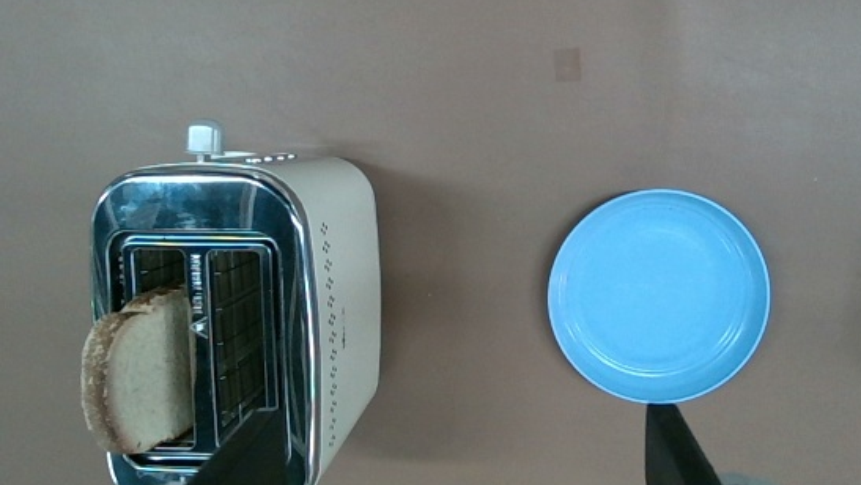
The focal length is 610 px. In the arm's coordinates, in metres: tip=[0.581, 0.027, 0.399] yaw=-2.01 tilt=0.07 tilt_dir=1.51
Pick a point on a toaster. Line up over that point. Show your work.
Toaster: at (236, 325)
Going straight down, the gripper lands at: (527, 206)
Offset right in the image: about -0.206 m
Offset up in the image: about -0.064 m
Image right, in the arm's axes = (cos(yaw), sin(yaw)) = (cos(-2.01), sin(-2.01)) = (-0.425, -0.905)
Image up, in the arm's axes = (-sin(yaw), cos(yaw)) = (0.905, -0.425)
Move = offset right * image right + offset up * image up = -0.206 * (-0.425, -0.905) + (-0.064) * (0.905, -0.425) = (0.030, 0.214) m
Goal = tip + move = (0.581, 0.027) + (0.030, 0.214) = (0.611, 0.241) m
Length of the move = sqrt(0.030^2 + 0.214^2) = 0.216 m
Lined up already (within 0.02 m)? 0.216 >= 0.02, so no
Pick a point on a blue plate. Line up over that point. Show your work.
Blue plate: at (660, 295)
Going straight down, the gripper lands at: (527, 206)
Offset right in the image: about 0.123 m
Offset up in the image: about -0.083 m
Image right, in the arm's axes = (cos(yaw), sin(yaw)) = (cos(-2.01), sin(-2.01)) = (-0.425, -0.905)
Image up, in the arm's axes = (-sin(yaw), cos(yaw)) = (0.905, -0.425)
Move = offset right * image right + offset up * image up = 0.123 * (-0.425, -0.905) + (-0.083) * (0.905, -0.425) = (-0.127, -0.076) m
Goal = tip + move = (0.581, 0.027) + (-0.127, -0.076) = (0.454, -0.049) m
Length of the move = sqrt((-0.127)^2 + (-0.076)^2) = 0.148 m
Lined up already (within 0.02 m)? 0.148 >= 0.02, so no
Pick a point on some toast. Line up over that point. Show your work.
Toast: at (139, 373)
Going straight down, the gripper lands at: (527, 206)
Offset right in the image: about -0.241 m
Offset up in the image: about -0.077 m
Image right, in the arm's axes = (cos(yaw), sin(yaw)) = (cos(-2.01), sin(-2.01)) = (-0.425, -0.905)
Image up, in the arm's axes = (-sin(yaw), cos(yaw)) = (0.905, -0.425)
Move = offset right * image right + offset up * image up = -0.241 * (-0.425, -0.905) + (-0.077) * (0.905, -0.425) = (0.033, 0.251) m
Goal = tip + move = (0.581, 0.027) + (0.033, 0.251) = (0.614, 0.278) m
Length of the move = sqrt(0.033^2 + 0.251^2) = 0.253 m
Lined up already (within 0.02 m)? 0.253 >= 0.02, so no
